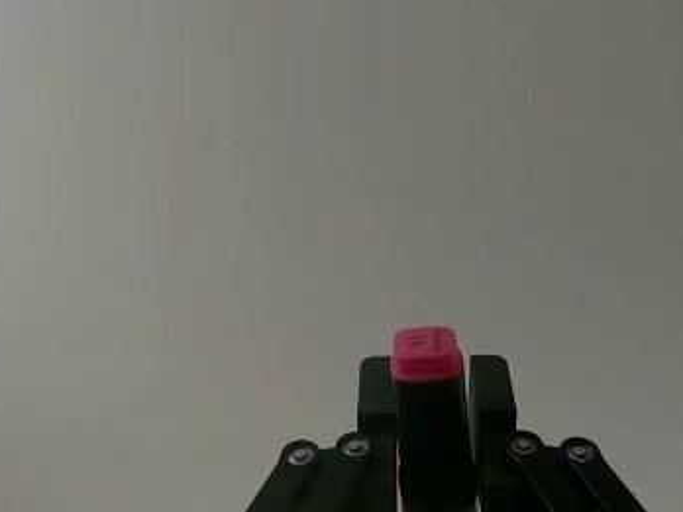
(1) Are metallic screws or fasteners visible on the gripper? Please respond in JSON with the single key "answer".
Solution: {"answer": "yes"}
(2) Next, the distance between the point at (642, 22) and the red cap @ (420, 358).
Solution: The red cap @ (420, 358) lies at a distance from the point at (642, 22) of about 202 mm.
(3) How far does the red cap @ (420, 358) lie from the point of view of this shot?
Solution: The red cap @ (420, 358) is at a depth of 148 mm.
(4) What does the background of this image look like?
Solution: The background is a plain, dimly lit grey surface with no distinct features.
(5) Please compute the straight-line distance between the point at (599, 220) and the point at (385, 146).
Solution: Between the point at (599, 220) and the point at (385, 146), the distance is 105 mm.
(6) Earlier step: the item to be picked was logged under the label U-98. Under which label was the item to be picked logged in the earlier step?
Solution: Label U-98
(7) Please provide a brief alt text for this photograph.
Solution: A black gripper holds a dark marker-like object with a pink end against a plain background.
